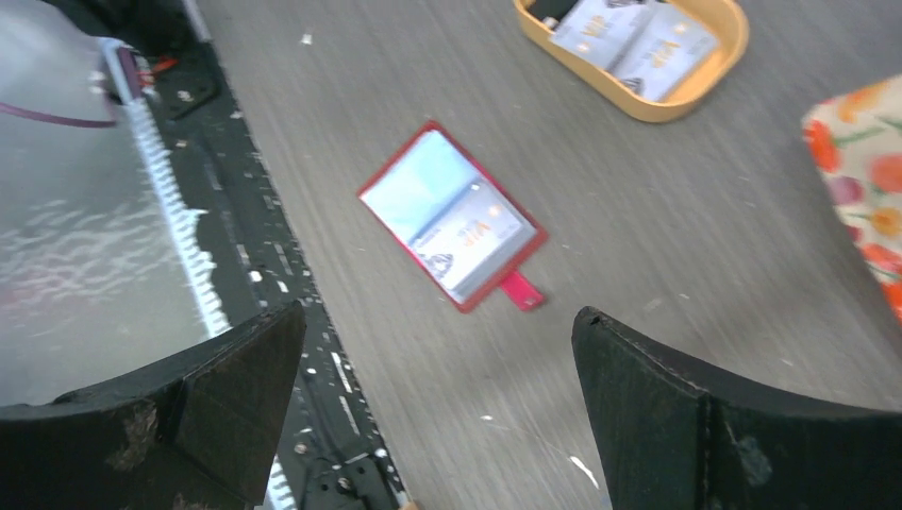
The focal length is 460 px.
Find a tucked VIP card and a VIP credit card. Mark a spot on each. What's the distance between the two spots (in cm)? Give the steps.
Tucked VIP card: pixel (674, 43), depth: about 38.5 cm
VIP credit card: pixel (474, 233), depth: about 40.6 cm
Gap across the image: about 23.1 cm
Depth gap = 40.6 - 38.5 = 2.1 cm
Total distance = sqrt(gap across the image^2 + depth gap^2) = sqrt(23.1^2 + 2.1^2) = 23.2 cm
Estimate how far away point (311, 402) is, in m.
0.440
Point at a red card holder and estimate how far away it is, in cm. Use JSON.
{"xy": [524, 294], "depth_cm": 39.7}
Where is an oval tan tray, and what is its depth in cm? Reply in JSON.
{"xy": [728, 23], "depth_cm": 36.5}
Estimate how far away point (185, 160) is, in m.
0.502
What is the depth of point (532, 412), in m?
0.392
